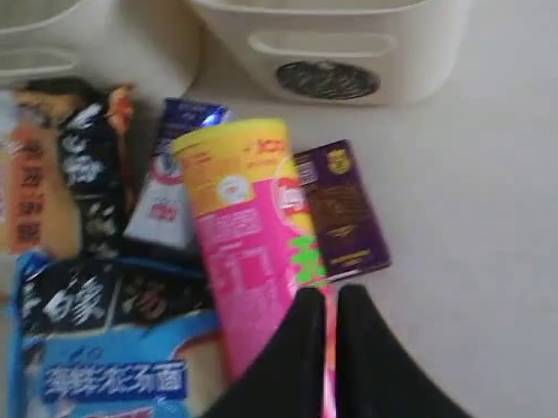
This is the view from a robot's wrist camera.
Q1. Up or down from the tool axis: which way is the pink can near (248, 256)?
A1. It's down.

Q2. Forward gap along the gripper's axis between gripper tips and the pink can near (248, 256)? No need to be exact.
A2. Roughly 6 in ahead of the tips.

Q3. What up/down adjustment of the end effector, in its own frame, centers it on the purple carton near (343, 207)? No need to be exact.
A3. It's 3 in down in the gripper's frame.

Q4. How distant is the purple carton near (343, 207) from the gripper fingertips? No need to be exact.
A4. Around 9 in to the purple carton near (343, 207).

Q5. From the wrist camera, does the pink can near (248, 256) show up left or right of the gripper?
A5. left

